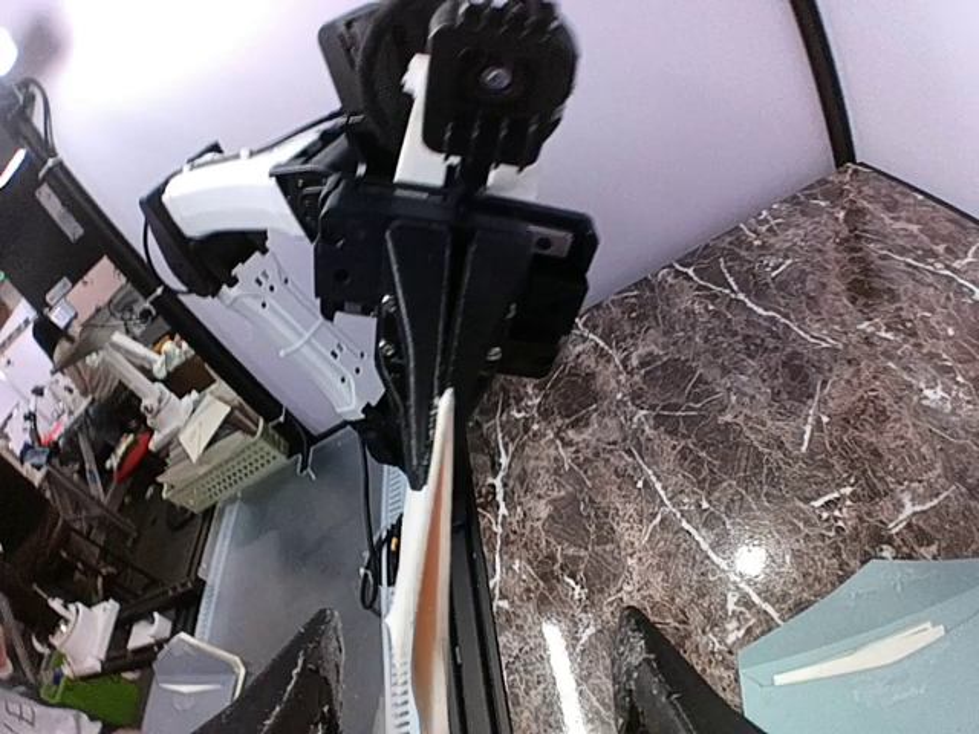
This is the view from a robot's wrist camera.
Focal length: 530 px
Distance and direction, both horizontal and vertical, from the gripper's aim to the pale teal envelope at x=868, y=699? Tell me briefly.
Jog 0.262m to the right and 0.213m down.
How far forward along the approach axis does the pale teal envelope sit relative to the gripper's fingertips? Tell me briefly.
About 0.053m along the axis.
